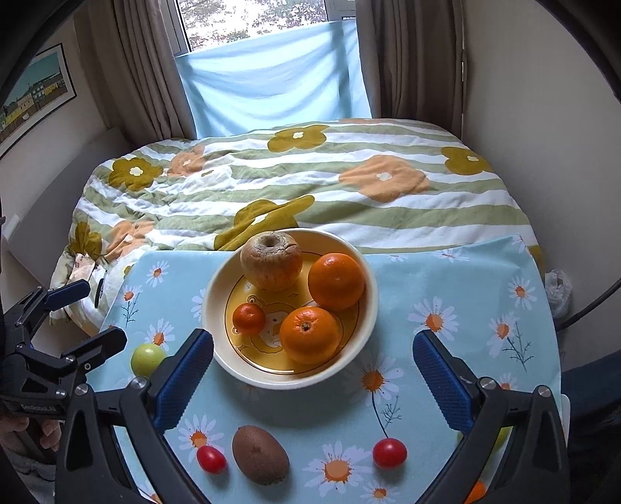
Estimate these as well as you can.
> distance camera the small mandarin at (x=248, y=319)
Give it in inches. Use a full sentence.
Along the camera's viewing axis, the small mandarin at (x=248, y=319) is 9.6 inches out.
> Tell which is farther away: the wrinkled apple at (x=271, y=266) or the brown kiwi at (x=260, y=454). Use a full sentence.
Between the brown kiwi at (x=260, y=454) and the wrinkled apple at (x=271, y=266), the one that lies farther from the camera is the wrinkled apple.
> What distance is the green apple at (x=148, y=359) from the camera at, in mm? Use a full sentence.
The green apple at (x=148, y=359) sits 215 millimeters from the camera.
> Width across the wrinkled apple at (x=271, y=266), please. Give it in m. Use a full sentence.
The true width of the wrinkled apple at (x=271, y=266) is 0.069 meters.
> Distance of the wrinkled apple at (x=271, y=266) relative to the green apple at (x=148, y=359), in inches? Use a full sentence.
Between the green apple at (x=148, y=359) and the wrinkled apple at (x=271, y=266), the distance is 7.4 inches.
